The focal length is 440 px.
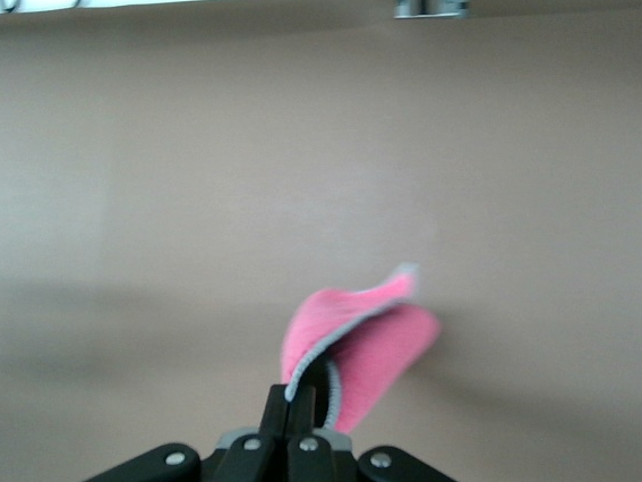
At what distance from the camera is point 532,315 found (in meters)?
0.474

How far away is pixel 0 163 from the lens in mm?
684

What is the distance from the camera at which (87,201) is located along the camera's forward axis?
63.7cm

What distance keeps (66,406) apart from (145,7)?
58.6 centimetres

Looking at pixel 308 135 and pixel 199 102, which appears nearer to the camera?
pixel 308 135

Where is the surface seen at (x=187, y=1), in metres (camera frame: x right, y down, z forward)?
(-0.190, -0.340, 0.628)

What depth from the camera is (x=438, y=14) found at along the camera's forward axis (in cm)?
53.4

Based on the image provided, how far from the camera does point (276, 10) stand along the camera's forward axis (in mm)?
591

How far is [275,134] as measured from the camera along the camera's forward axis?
0.574 m

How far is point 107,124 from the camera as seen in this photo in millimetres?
642

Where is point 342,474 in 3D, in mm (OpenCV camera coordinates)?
(5, 59, 110)

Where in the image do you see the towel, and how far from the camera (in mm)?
[360, 348], 194 mm

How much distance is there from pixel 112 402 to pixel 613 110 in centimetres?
71.5

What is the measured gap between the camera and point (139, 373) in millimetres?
587

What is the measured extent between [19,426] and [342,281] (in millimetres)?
524

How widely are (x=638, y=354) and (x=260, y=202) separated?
0.457 meters

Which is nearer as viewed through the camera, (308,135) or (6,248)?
(308,135)
